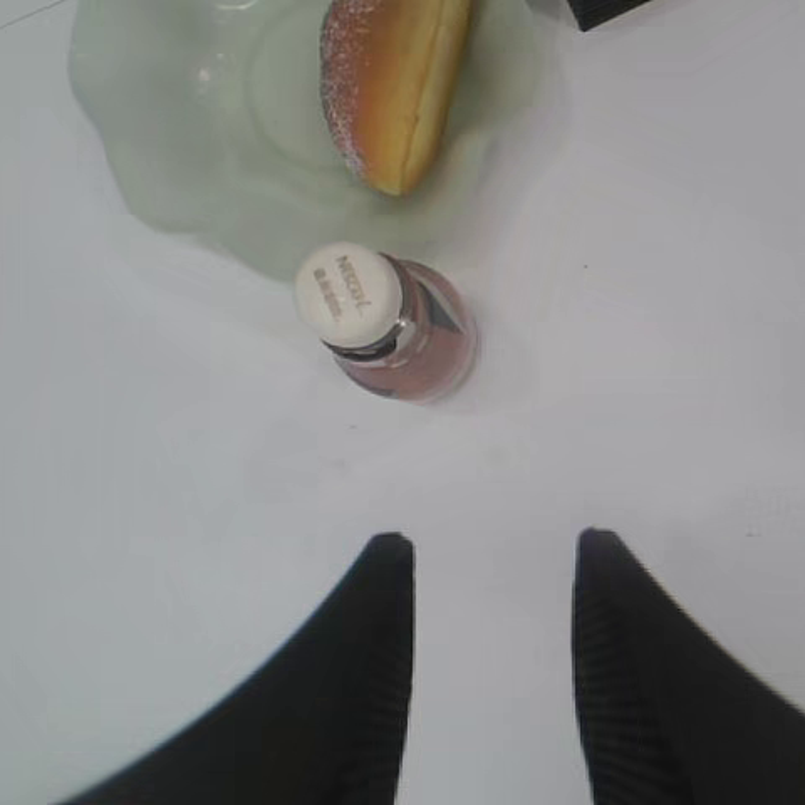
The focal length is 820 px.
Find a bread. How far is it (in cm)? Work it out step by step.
Location: (388, 51)
Endpoints: (322, 98), (451, 98)
Size in pixels = 451 - 322 = 129 px
Actual size: about 5.8 cm
Distance = focal length * actual size / size in pixels = 820 * 5.8 / 129 = 36.9 cm
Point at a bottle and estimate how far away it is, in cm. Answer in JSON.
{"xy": [396, 326], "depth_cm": 26.6}
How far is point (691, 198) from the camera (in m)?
0.41
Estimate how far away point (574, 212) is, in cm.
41.0
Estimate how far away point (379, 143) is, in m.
0.37
